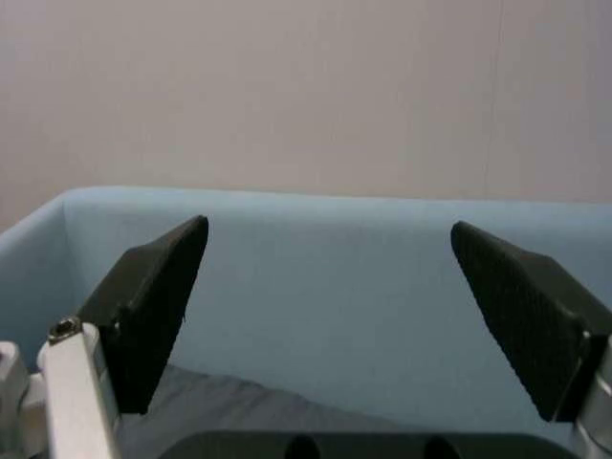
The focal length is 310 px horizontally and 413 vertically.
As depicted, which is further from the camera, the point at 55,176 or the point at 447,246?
the point at 55,176

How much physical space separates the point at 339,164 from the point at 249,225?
24.7cm

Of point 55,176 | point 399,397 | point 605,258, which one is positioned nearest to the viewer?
point 605,258

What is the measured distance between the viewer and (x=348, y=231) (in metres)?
0.683

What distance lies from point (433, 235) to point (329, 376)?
14.16 inches

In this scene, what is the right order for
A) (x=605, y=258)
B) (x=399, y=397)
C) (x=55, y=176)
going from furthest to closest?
(x=55, y=176)
(x=399, y=397)
(x=605, y=258)

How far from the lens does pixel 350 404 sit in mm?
767

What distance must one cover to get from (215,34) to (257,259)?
435 mm

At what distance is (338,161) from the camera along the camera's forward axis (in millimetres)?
754

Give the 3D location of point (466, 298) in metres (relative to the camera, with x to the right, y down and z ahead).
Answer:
(0.332, 0.103, 0.630)

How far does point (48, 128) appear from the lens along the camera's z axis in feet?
3.275

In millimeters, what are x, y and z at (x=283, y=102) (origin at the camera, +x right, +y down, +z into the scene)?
(-49, -237, 762)

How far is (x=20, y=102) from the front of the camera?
1.008 meters

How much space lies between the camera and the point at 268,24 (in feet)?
2.398

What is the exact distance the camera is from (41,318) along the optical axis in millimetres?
861

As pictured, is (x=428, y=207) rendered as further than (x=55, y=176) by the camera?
No

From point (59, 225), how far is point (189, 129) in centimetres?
44.6

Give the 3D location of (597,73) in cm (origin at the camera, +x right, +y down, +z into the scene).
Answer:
(55.7, -22.5, 58.5)

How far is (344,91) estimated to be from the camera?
0.717m

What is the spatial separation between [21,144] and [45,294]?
0.458 meters

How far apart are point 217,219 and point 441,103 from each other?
0.556m

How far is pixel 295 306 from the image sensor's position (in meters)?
0.760

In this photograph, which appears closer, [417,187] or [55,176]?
[417,187]
